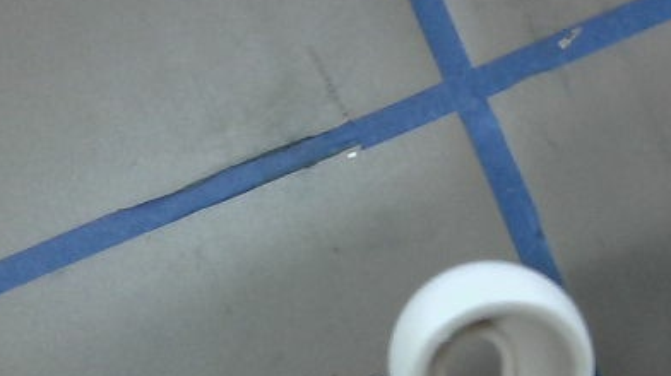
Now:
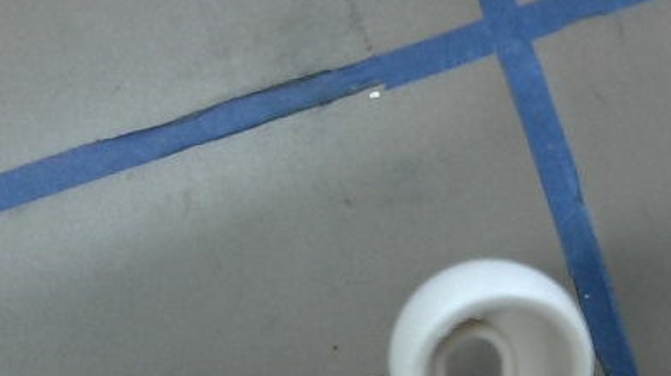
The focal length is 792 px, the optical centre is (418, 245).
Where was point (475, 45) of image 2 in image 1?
[437, 105]
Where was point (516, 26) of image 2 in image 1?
[472, 86]
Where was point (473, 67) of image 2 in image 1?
[437, 124]
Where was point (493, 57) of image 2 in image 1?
[454, 114]
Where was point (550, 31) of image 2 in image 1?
[503, 88]
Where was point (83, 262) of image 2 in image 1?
[114, 315]
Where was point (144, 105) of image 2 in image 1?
[157, 177]
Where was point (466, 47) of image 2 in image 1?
[430, 107]
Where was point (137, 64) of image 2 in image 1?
[149, 142]
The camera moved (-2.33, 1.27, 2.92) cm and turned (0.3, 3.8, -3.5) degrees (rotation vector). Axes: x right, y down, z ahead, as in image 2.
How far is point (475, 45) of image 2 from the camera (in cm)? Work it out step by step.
Match in image 1: (437, 105)
Lens distortion: small
Corrected for the turn = (437, 105) rotated by (-0.3, -3.8, 3.5) degrees = (393, 109)
Parallax in x = 393 - 475 = -82 px
Pixels from centre = 393 - 418 = -25 px
Depth = (focal length * move right - pixels from centre * move ahead) / parallax = (792 * (-2.33) - (-25) * 2.92) / (-82) = (-1845.36 - (-73)) / (-82) = -1772.36 / (-82) = 21.6 cm
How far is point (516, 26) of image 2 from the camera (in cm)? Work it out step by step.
Match in image 1: (472, 86)
Lens distortion: small
Corrected for the turn = (472, 86) rotated by (-0.3, -3.8, 3.5) degrees = (429, 93)
Parallax in x = 429 - 516 = -87 px
Pixels from centre = 429 - 418 = 11 px
Depth = (focal length * move right - pixels from centre * move ahead) / parallax = (792 * (-2.33) - 11 * 2.92) / (-87) = (-1845.36 - 32.12) / (-87) = -1877.48 / (-87) = 21.6 cm
